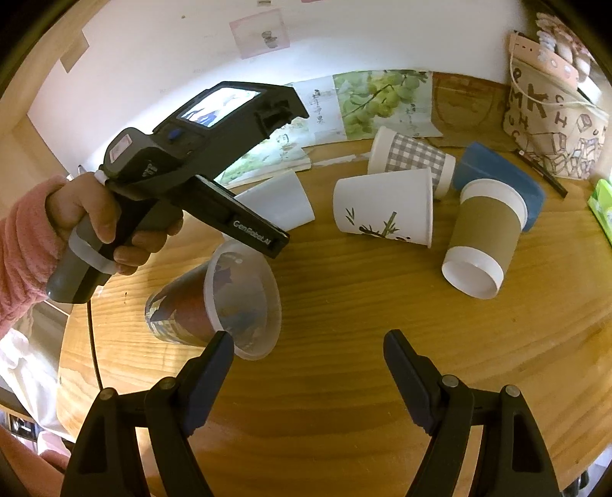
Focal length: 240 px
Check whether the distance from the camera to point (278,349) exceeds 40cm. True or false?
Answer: False
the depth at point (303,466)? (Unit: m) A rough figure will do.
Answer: 0.12m
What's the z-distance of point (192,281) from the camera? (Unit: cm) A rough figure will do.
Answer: 15cm
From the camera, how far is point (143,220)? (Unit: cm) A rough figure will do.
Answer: 13cm
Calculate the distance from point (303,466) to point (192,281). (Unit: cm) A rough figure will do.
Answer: 16cm
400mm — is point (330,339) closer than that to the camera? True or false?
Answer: True
